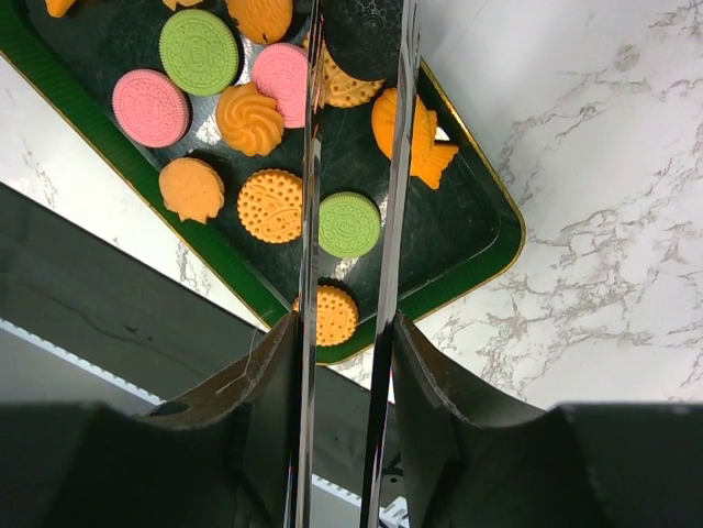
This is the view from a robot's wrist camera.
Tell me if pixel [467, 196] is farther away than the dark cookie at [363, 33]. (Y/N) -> Y
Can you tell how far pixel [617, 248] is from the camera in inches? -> It's roughly 11.0 inches from the lens.
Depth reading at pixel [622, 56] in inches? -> Approximately 9.1 inches.
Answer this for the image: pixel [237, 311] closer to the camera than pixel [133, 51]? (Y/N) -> N
